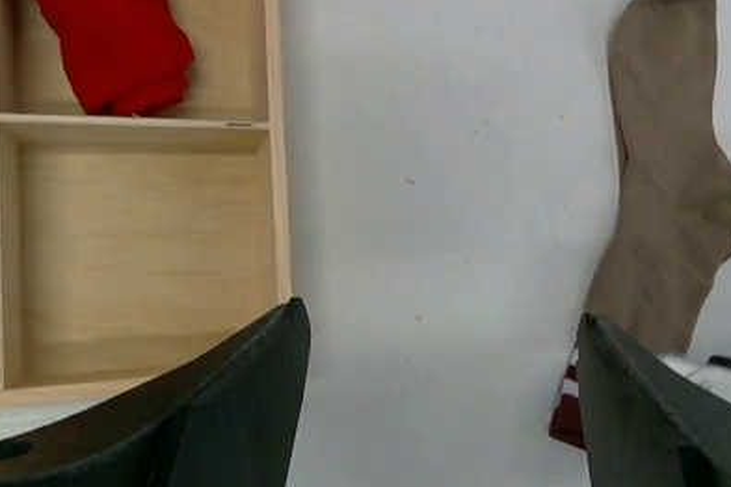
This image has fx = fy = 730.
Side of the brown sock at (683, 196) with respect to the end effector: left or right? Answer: right
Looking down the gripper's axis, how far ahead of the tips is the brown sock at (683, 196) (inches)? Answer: 9.6
